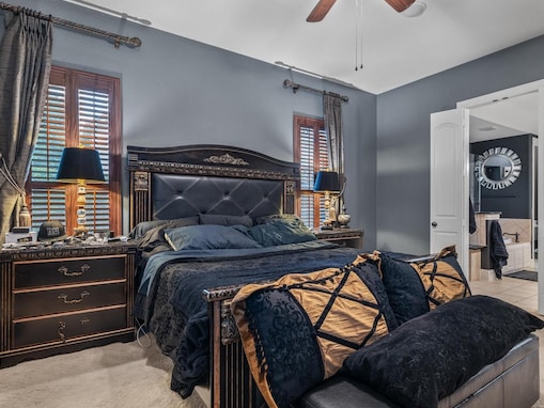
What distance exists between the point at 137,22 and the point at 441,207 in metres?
4.14

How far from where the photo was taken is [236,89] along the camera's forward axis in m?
3.94

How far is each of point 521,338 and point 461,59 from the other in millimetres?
3568

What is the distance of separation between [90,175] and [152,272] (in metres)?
1.03

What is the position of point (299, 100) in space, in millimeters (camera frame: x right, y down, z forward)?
(387, -1406, 4446)

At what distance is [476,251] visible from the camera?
192 inches

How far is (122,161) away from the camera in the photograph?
10.7ft

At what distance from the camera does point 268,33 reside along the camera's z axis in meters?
3.45

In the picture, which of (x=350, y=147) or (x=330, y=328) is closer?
(x=330, y=328)

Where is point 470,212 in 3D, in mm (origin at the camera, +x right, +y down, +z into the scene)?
(2949, 120, 4666)

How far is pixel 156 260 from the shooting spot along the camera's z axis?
2.45m

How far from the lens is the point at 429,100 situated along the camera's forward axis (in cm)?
450

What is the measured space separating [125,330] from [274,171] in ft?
7.58

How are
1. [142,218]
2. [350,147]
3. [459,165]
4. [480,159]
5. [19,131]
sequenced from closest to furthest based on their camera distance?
1. [19,131]
2. [142,218]
3. [459,165]
4. [350,147]
5. [480,159]

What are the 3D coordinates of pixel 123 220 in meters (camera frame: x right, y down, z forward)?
(-1.44, 0.16, 3.26)

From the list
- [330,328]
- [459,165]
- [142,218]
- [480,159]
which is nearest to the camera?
[330,328]

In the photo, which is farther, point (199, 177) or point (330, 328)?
point (199, 177)

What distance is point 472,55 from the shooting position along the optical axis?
150 inches

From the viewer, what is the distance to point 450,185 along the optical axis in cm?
410

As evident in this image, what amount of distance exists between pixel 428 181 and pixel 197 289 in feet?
12.8

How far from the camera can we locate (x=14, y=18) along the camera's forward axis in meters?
2.76

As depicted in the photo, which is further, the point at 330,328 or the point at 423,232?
the point at 423,232

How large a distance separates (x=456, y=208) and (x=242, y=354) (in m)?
3.66
